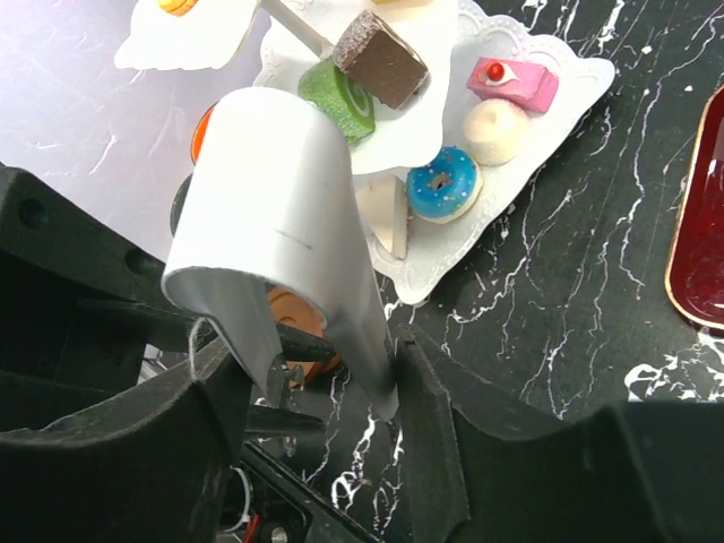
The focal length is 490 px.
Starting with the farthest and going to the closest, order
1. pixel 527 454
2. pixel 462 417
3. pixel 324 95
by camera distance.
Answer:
1. pixel 324 95
2. pixel 462 417
3. pixel 527 454

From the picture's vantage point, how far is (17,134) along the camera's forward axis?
0.55 m

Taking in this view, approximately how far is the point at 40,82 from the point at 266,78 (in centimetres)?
32.5

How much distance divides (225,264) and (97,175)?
25.41 inches

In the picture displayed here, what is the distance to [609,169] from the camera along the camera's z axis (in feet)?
1.23

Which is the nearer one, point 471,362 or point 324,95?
point 324,95

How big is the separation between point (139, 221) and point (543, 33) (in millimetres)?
550

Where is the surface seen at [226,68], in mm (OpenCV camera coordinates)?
(-201, -301, 723)

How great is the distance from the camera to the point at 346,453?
1.499 feet

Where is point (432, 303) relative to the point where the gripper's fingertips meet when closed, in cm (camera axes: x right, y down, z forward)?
(7.5, 1.0, 29.2)

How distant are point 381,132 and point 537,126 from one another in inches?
6.02

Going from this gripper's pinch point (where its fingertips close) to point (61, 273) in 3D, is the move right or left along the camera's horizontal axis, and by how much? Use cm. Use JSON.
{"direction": "left", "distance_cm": 6.7}

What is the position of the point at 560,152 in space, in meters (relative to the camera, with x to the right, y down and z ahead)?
(0.161, -0.097, 0.402)

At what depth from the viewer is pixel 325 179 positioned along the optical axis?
9.3 centimetres

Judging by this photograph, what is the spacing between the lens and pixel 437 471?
83 mm

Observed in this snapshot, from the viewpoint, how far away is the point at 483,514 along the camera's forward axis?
0.06 meters

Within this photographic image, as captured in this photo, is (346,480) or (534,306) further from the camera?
(346,480)

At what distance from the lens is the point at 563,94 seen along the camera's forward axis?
1.313 feet

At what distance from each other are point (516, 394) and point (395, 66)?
0.826ft

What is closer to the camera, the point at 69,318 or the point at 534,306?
the point at 69,318

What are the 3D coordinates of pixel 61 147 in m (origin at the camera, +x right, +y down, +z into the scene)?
(-0.369, -0.152, 0.589)

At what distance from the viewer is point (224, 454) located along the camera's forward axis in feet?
0.34

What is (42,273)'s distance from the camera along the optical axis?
0.12 meters

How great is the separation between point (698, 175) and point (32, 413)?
1.254ft

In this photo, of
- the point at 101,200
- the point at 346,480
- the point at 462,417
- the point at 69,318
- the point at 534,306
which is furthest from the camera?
the point at 101,200

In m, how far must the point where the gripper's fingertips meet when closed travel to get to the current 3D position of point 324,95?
0.22

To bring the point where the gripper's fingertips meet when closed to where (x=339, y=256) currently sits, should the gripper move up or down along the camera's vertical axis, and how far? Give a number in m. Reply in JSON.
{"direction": "up", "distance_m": 0.022}
